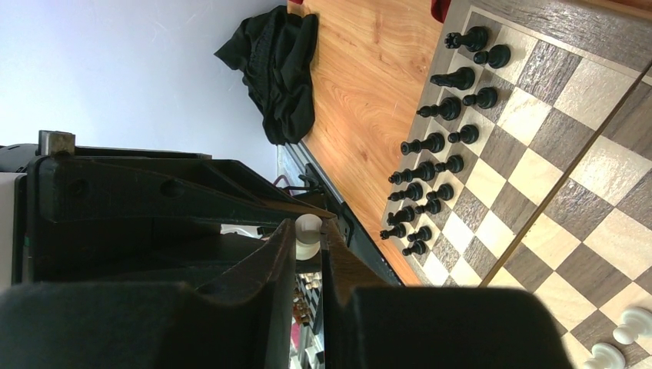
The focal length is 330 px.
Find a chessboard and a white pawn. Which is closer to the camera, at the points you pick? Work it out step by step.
Chessboard: at (540, 227), depth ≈ 22.6 cm
White pawn: at (634, 327), depth ≈ 18.6 cm
Compare the depths: 18.6 < 22.6
Answer: white pawn
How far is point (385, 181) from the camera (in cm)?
44.8
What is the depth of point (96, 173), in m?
0.126
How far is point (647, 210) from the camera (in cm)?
17.1
